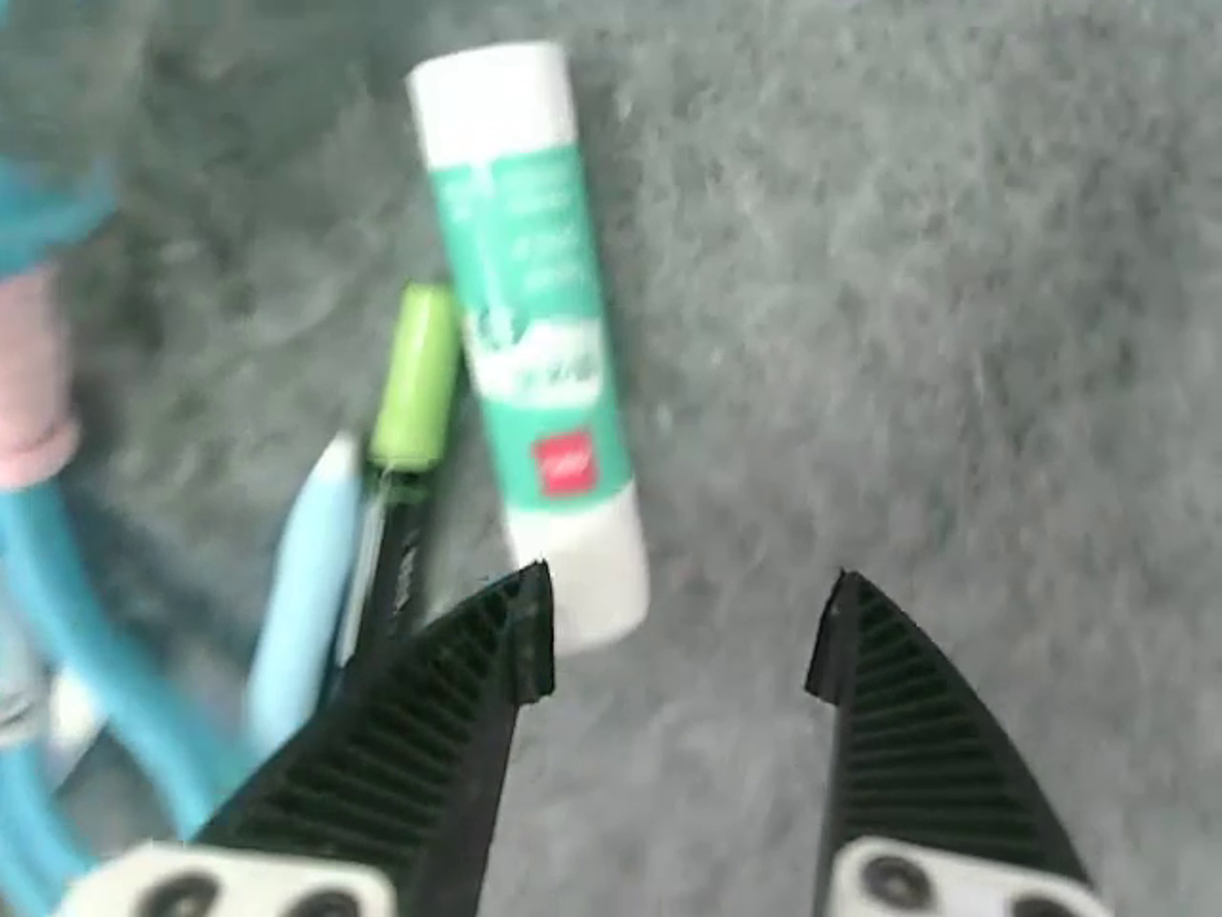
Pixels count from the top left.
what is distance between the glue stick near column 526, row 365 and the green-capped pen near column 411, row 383 Taking depth into account, the glue stick near column 526, row 365 and the green-capped pen near column 411, row 383 are 1.9 centimeters apart.
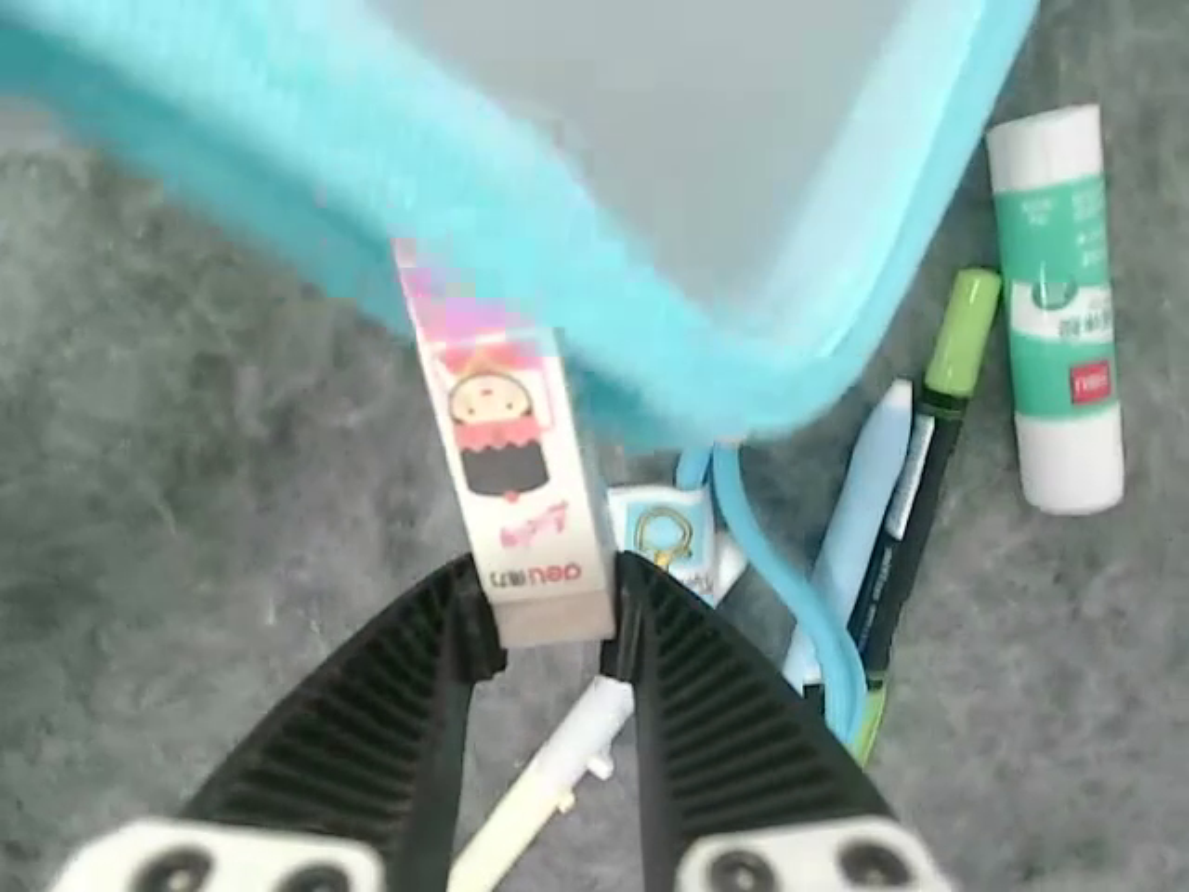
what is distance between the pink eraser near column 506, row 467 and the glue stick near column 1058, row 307 Taking depth into account, the pink eraser near column 506, row 467 and the glue stick near column 1058, row 307 are 12.2 centimeters apart.
